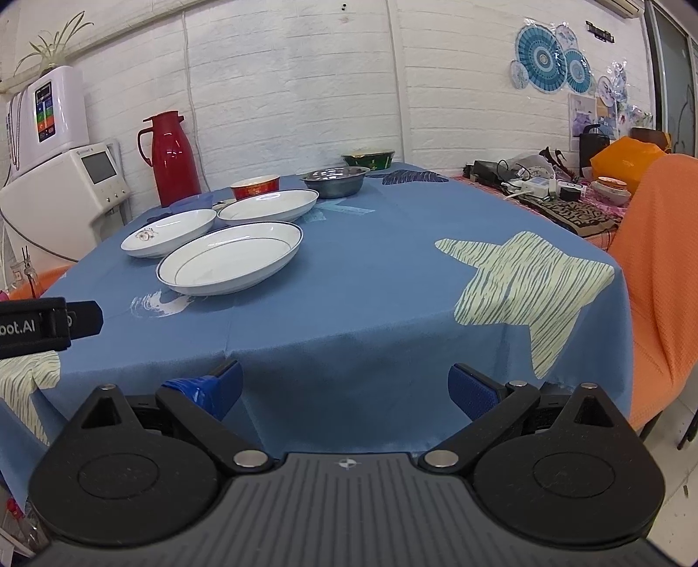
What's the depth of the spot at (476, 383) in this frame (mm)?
From where the picture was taken, the spot at (476, 383) is about 107 millimeters away.

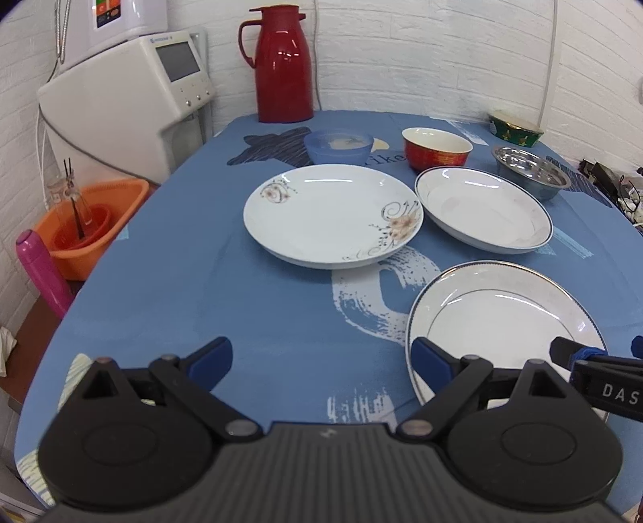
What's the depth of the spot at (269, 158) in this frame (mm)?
From where the picture was taken, the spot at (269, 158) is about 469 millimeters away.

